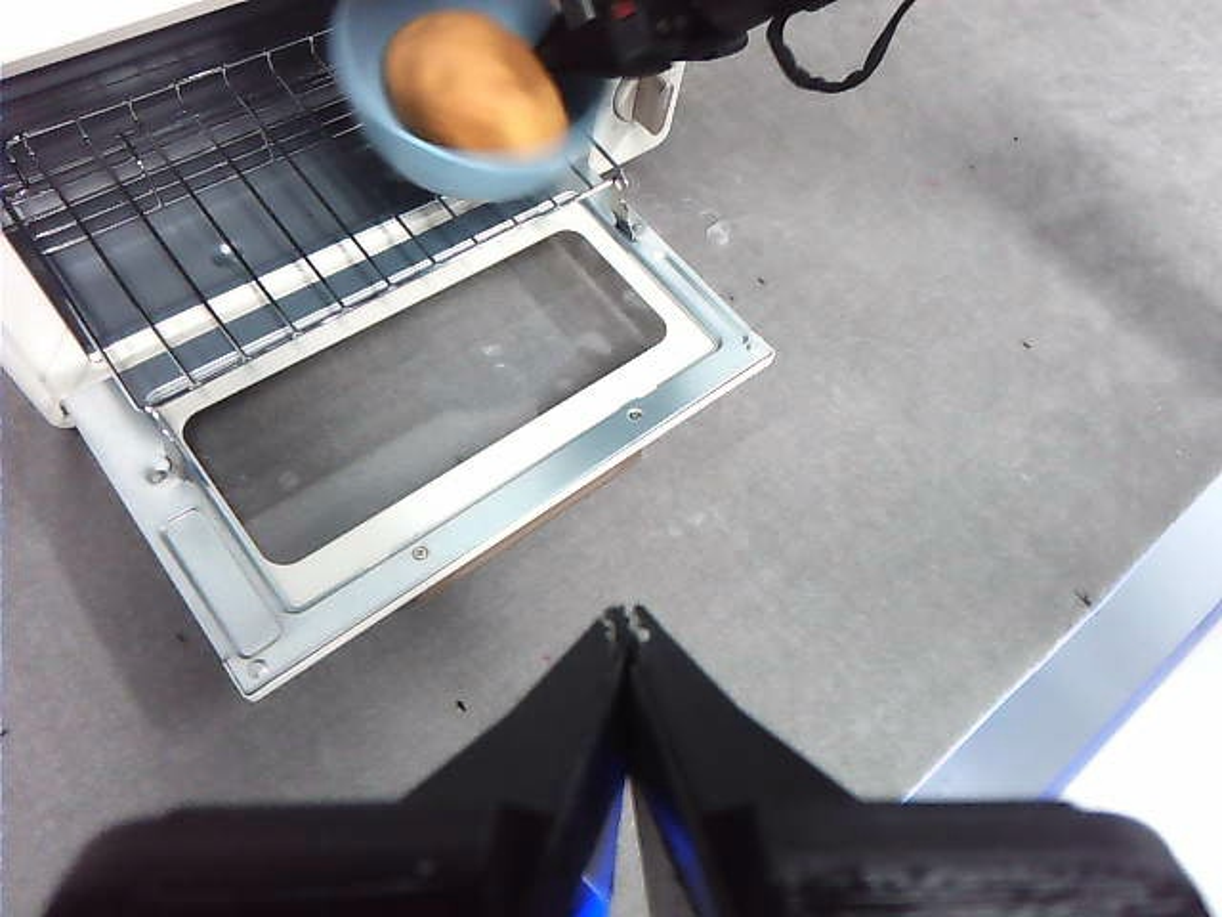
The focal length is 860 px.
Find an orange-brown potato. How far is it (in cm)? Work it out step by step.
Location: (468, 85)
Endpoints: (385, 72), (558, 89)
Span in the image = √((558 − 385)² + (89 − 72)²) = 174 px
True span ≈ 7.2 cm
Distance = focal length × true span / span in the image = 860 × 7.2 / 174 = 35.6 cm
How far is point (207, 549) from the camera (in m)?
0.363
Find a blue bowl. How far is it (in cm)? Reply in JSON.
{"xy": [464, 172], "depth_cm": 37.1}
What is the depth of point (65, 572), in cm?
39.2
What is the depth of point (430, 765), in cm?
37.4
